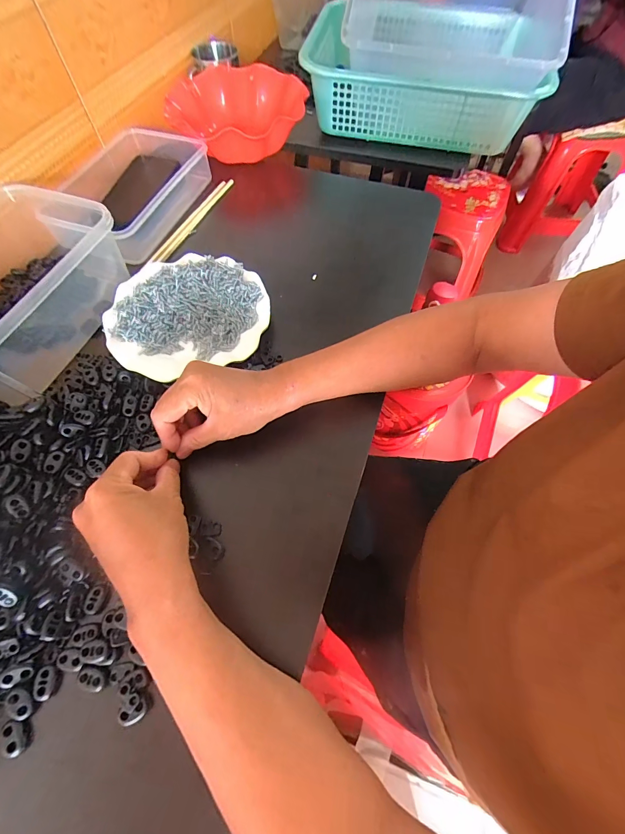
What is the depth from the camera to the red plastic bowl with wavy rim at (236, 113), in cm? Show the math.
Edges: (164, 113), (305, 113)
Real span across the view ≈ 24.0 cm
Apparent span = 305 - 164 = 141 px
Focal length ≈ 350 px
Distance from the camera = focal length · real span / apparent span = 350 · 24.0 / 141 = 59.6 cm
